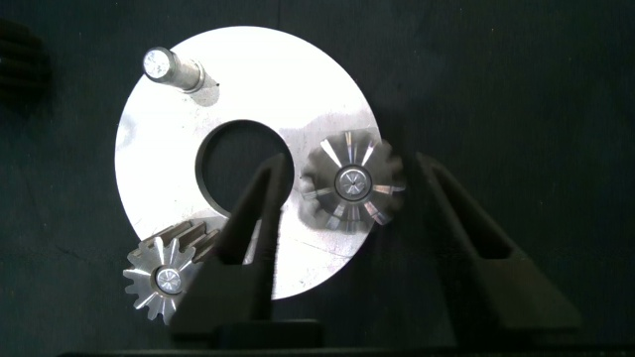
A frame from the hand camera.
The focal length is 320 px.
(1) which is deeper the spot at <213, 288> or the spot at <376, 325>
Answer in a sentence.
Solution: The spot at <376, 325> is farther.
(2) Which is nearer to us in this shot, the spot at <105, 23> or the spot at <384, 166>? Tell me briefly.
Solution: Looks like the spot at <384, 166>.
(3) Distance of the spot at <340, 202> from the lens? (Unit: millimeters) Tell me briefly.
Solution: Maybe 131 mm.
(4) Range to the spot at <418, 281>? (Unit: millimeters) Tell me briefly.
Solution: Roughly 167 mm.
